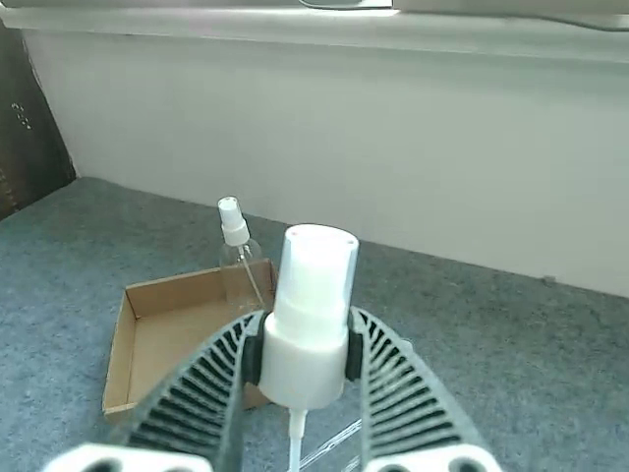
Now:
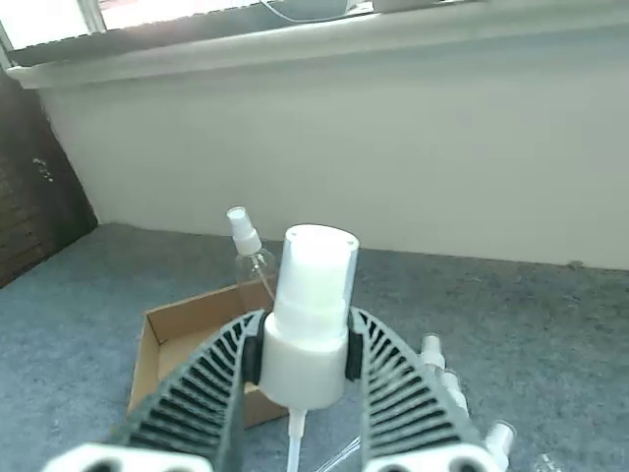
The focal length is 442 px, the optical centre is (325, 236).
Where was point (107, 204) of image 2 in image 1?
[86, 157]
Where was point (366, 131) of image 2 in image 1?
[363, 125]
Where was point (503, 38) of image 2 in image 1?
[513, 56]
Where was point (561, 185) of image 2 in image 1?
[547, 205]
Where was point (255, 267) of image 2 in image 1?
[240, 258]
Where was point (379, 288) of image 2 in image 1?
[359, 283]
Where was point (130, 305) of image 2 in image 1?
[107, 272]
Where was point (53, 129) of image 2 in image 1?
[33, 73]
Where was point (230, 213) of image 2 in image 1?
[221, 204]
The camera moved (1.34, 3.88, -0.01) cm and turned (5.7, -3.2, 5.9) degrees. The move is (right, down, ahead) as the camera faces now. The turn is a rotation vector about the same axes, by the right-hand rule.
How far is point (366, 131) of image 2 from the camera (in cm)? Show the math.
In image 1: (363, 125)
Lens distortion: small
With the camera's turn undone = (363, 125) rotated by (-5.7, 3.2, -5.9) degrees = (378, 166)
Disparity in y = 166 - 131 = 35 px
Pixels from centre = 166 - 236 = -70 px
Depth = (focal length · move down - pixels from centre · move ahead) / disparity = (442 · 3.88 - (-70) · (-0.01)) / 35 = (1714.96 - 0.7) / 35 = 1714.26 / 35 = 49.0 cm
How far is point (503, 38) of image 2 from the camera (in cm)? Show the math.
In image 1: (513, 56)
Lens distortion: small
With the camera's turn undone = (513, 56) rotated by (-5.7, 3.2, -5.9) degrees = (518, 83)
Disparity in y = 83 - 38 = 45 px
Pixels from centre = 83 - 236 = -153 px
Depth = (focal length · move down - pixels from centre · move ahead) / disparity = (442 · 3.88 - (-153) · (-0.01)) / 45 = (1714.96 - 1.53) / 45 = 1713.43 / 45 = 38.1 cm
